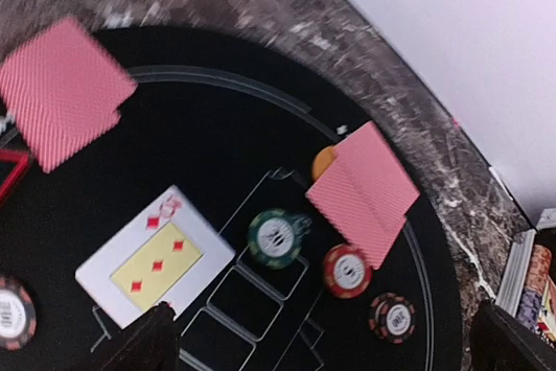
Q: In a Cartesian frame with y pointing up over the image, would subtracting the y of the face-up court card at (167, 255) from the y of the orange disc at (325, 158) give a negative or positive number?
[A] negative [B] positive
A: [B]
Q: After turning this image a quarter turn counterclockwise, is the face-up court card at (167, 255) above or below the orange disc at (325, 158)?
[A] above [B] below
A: [B]
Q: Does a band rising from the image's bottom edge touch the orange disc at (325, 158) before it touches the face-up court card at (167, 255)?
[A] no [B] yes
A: [A]
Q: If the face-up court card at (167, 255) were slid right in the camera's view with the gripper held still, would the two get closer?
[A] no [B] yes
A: [B]
